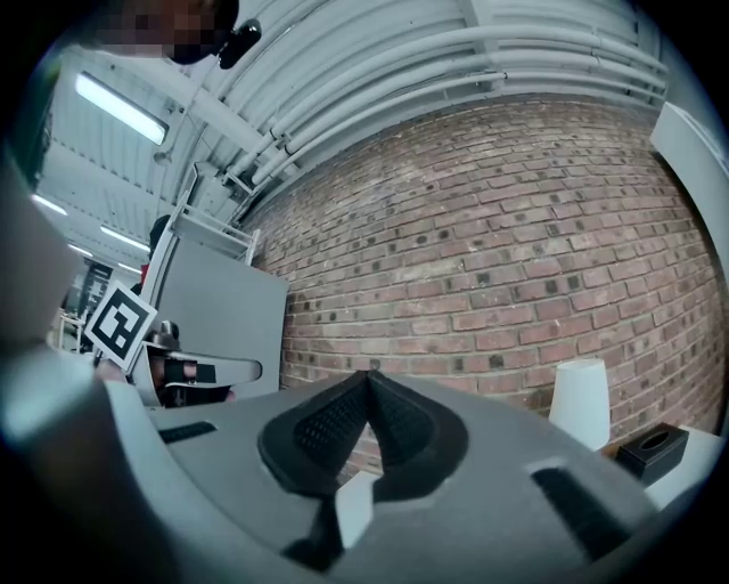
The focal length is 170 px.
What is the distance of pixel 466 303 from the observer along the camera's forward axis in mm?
456

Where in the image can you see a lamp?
[579,399]

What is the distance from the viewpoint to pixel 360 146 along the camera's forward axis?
100.4 centimetres

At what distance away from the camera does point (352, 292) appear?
2.191 ft

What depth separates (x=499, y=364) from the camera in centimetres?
36.5

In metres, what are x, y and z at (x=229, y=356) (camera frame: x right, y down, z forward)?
(-0.475, 0.247, 0.483)

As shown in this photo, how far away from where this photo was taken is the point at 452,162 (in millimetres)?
606

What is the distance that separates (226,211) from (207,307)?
6.150ft

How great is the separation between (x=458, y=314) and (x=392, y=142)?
3.370ft

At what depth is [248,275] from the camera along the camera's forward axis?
0.610m

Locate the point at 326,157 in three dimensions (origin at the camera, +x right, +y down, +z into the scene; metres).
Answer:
(-0.321, -1.040, 1.196)

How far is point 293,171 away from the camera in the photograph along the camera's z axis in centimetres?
143.6

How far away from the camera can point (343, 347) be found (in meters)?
0.616

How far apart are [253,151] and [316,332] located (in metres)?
1.425

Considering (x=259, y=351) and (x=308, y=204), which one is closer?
(x=259, y=351)

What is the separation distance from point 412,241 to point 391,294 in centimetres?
21.0

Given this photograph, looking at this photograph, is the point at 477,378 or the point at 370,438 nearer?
the point at 477,378

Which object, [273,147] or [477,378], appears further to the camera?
[273,147]
